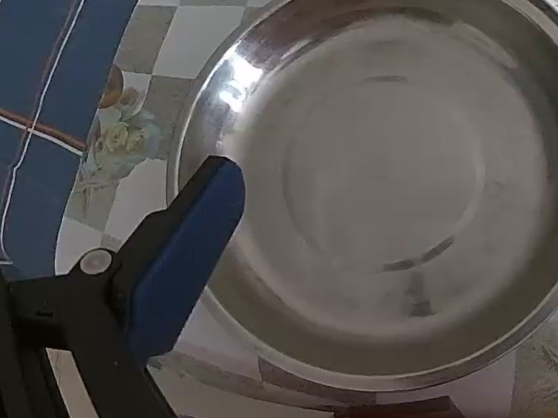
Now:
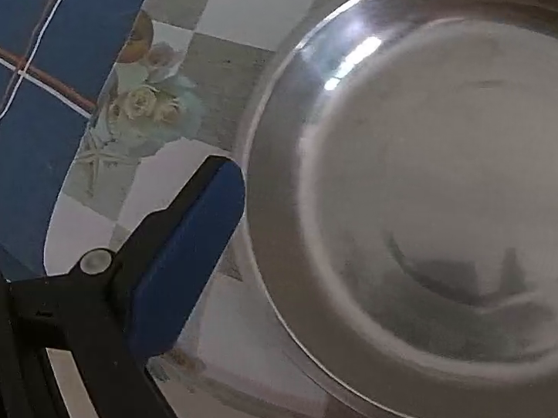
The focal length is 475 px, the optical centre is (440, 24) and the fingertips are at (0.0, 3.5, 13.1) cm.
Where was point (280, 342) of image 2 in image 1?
[217, 316]
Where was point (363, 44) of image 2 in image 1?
[264, 64]
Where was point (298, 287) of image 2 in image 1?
[225, 266]
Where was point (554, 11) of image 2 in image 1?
[422, 8]
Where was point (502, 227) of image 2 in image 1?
[393, 205]
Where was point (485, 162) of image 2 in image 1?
[371, 149]
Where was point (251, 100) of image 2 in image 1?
[179, 119]
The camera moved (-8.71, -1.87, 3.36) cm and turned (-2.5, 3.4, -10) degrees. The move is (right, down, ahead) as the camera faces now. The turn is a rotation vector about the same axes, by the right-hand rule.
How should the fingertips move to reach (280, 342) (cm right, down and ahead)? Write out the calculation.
Match in image 1: (217, 316)
Lens distortion: too large to triangulate
Estimated depth ≈ 15.1 cm
Right of the camera ≈ -6.4 cm
Down from the camera ≈ 12.8 cm
Offset = (right, down, depth) − fingertips = (-6.4, 12.8, 15.1) − (0.0, 3.5, 13.1) = (-6.4, 9.3, 2.0) cm
Between the fingers? no
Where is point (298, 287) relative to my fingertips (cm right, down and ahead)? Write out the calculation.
Match in image 1: (225, 266)
Lens distortion: too large to triangulate
Estimated depth ≈ 17.8 cm
Right of the camera ≈ -6.2 cm
Down from the camera ≈ 11.5 cm
Offset = (right, down, depth) − fingertips = (-6.2, 11.5, 17.8) − (0.0, 3.5, 13.1) = (-6.2, 8.0, 4.7) cm
Between the fingers? no
